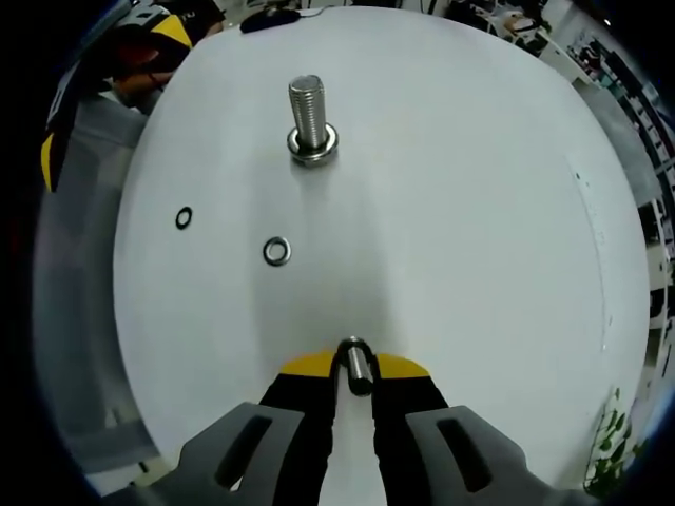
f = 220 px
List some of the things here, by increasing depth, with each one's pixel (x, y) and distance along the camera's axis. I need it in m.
- large metal bolt: [312, 142], 0.132 m
- silver metal washer: [306, 157], 0.137 m
- silver metal washer: [270, 259], 0.138 m

